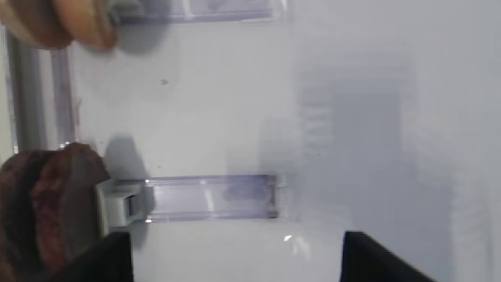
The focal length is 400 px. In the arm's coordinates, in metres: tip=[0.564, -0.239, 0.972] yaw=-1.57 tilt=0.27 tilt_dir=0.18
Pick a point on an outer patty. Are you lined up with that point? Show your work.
Outer patty: at (8, 223)
Where the gripper would land: (247, 179)
Offset right in the picture ≈ -0.130 m
Offset up in the picture ≈ -0.014 m
Picture right, in the arm's axes = (cos(yaw), sin(yaw)) = (cos(-1.57), sin(-1.57)) = (0.001, -1.000)
Picture up, in the arm's axes = (-sin(yaw), cos(yaw)) = (1.000, 0.001)
Move = offset right × picture right + offset up × picture up = -0.130 × (0.001, -1.000) + (-0.014) × (1.000, 0.001) = (-0.014, 0.130) m
New position = tip + move = (0.564, -0.239) + (-0.014, 0.130) = (0.550, -0.109) m
Length of the move = √((-0.014)² + 0.130²) = 0.131 m
Lined up (within 0.02 m)? 0.131 ≥ 0.02, so no
